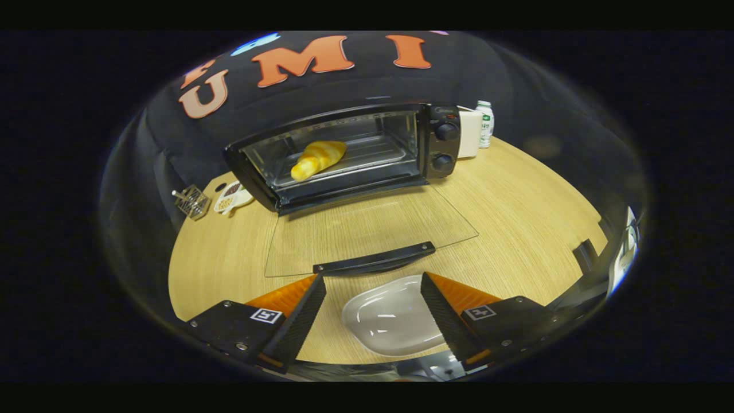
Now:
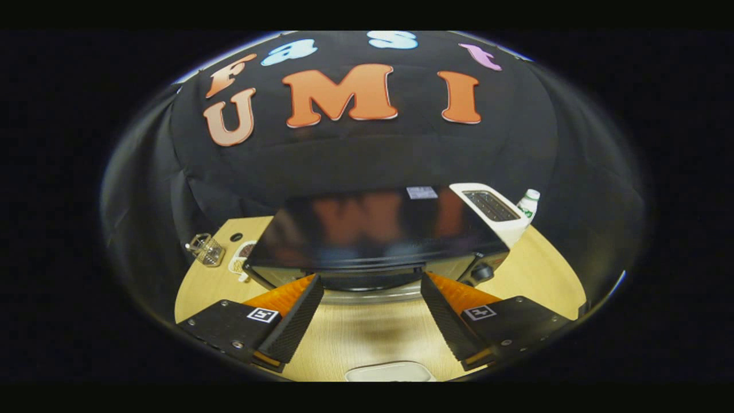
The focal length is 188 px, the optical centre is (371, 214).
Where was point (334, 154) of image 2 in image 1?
[302, 102]
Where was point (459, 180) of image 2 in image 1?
hidden
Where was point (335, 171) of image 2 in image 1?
[304, 117]
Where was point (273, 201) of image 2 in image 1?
hidden
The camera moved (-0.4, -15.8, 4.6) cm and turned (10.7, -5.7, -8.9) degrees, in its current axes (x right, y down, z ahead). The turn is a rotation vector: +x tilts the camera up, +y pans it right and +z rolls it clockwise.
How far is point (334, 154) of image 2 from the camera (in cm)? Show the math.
Same point in image 1: (302, 102)
Lens distortion: too large to triangulate
Depth by eye ≈ 58.0 cm
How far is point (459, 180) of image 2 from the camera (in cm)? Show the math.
Same point in image 1: hidden, so can't triangulate
Depth by eye ≈ 64.1 cm
